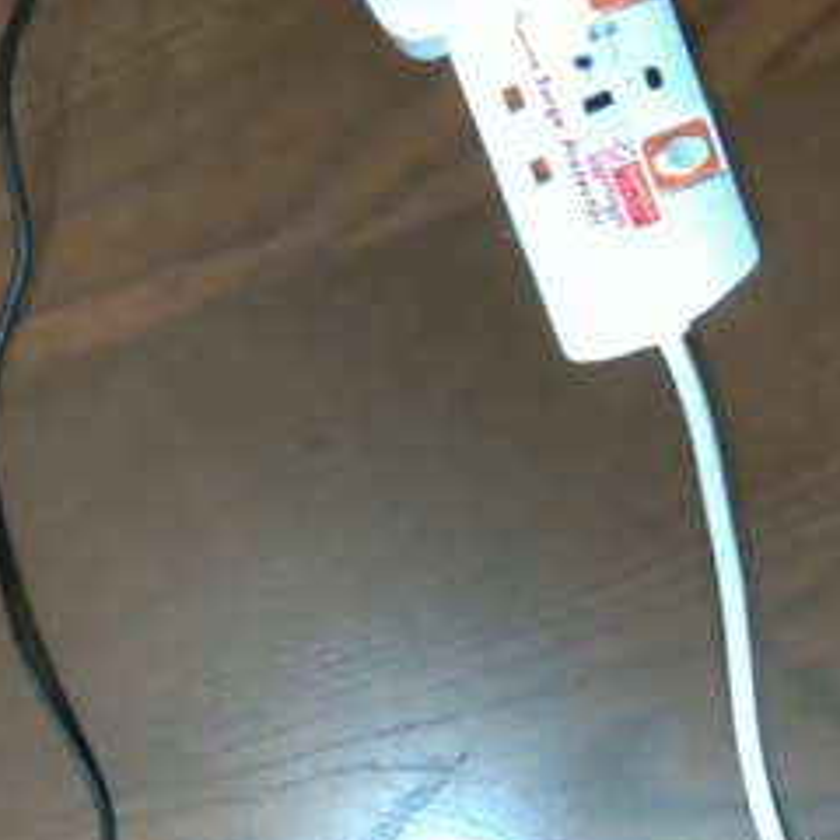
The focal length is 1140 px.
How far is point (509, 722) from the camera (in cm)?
39.8
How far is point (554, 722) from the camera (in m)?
0.395
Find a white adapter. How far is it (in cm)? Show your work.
Location: (554, 36)
Edge pixels: (496, 164), (688, 56)
Size in the image = √((688 - 496)² + (164 - 56)²) = 220 px
Physical size ≈ 6.3 cm
Depth = focal length · physical size / size in the image = 1140 · 6.3 / 220 = 32.6 cm
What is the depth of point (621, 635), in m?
0.386
